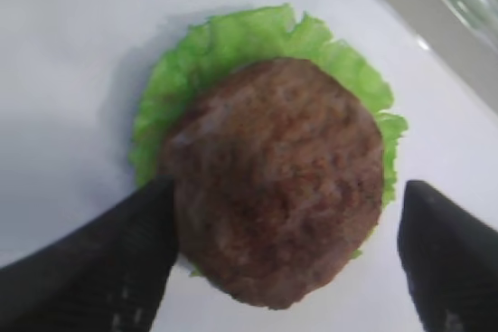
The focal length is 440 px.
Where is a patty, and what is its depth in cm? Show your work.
Location: (272, 156)
Edge pixels: (191, 261), (354, 98)
Apparent size = √((354 − 191)² + (261 − 98)²) = 231 px
Physical size ≈ 8.8 cm
Depth = focal length × physical size / apparent size = 440 × 8.8 / 231 = 16.8 cm
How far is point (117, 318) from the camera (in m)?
0.085
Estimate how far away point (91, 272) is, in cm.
7.4
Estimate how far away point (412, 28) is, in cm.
23.3
